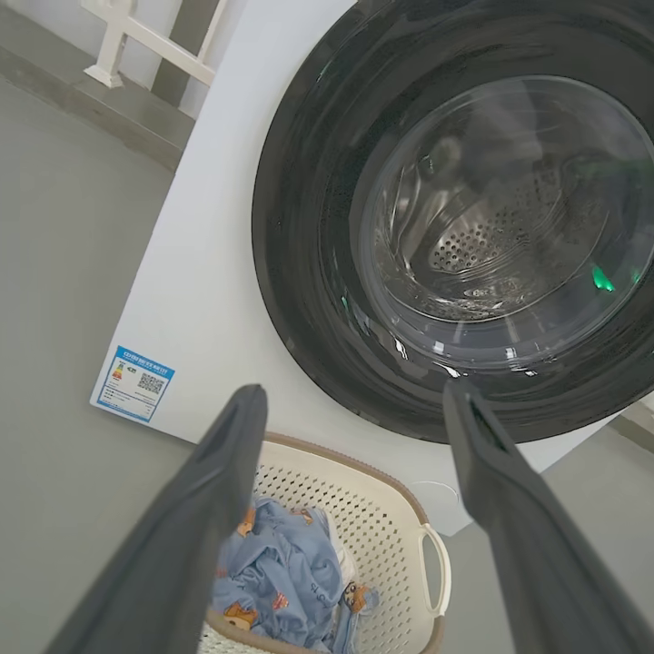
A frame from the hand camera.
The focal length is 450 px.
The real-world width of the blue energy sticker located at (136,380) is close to 64 mm.
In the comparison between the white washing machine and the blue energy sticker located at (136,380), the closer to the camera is the white washing machine.
